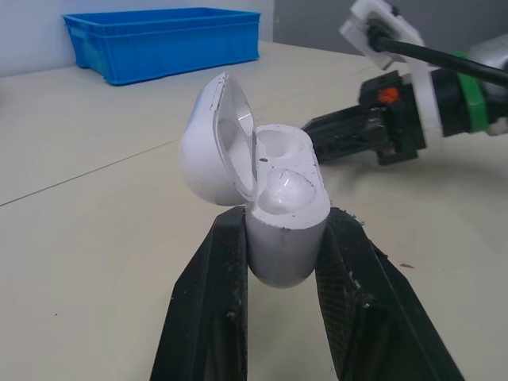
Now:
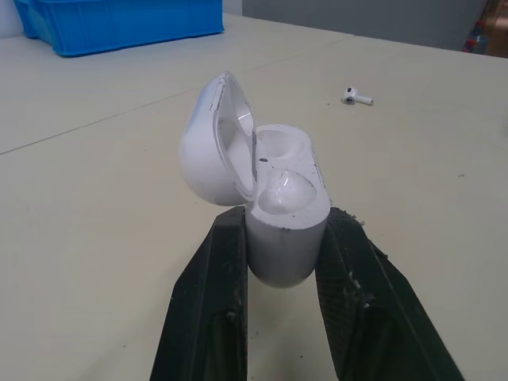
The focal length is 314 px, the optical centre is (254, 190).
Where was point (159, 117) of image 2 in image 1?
hidden
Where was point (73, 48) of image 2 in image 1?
[121, 76]
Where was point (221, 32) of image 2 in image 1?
[256, 59]
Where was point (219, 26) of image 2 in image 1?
[254, 53]
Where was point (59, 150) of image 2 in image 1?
[118, 177]
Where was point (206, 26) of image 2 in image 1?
[243, 54]
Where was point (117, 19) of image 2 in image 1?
[162, 50]
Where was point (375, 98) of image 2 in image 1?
hidden
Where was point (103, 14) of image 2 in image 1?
[150, 46]
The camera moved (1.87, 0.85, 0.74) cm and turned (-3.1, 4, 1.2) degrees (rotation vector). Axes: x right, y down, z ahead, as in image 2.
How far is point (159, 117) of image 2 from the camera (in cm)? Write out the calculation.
Match in image 1: hidden, so can't triangulate
Depth: about 27.0 cm
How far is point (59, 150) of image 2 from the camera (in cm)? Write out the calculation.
Match in image 1: (118, 177)
Lens distortion: small
With the camera's turn undone = (118, 177) rotated by (3.1, -4, -1.2) degrees = (90, 162)
Parallax in x = 90 - 59 = 31 px
Pixels from centre = 90 - 254 = -164 px
Depth = (focal length * move right - pixels from centre * move ahead) / parallax = (314 * 1.87 - (-164) * 0.74) / 31 = (587.18 - (-121.36)) / 31 = 708.54 / 31 = 22.9 cm
